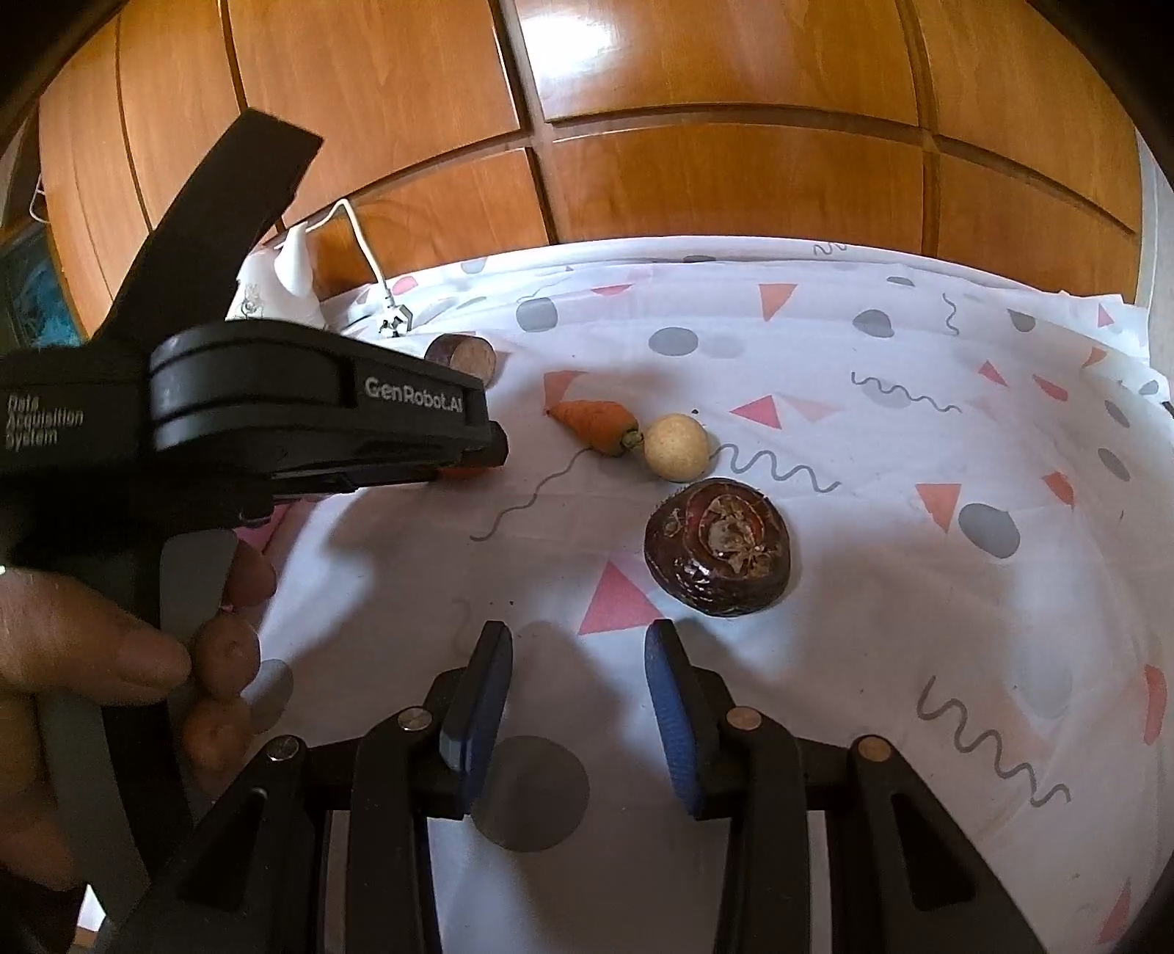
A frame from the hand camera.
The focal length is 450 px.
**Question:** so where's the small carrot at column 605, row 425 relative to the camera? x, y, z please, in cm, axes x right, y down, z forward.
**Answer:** (1.2, -3.6, 18.3)

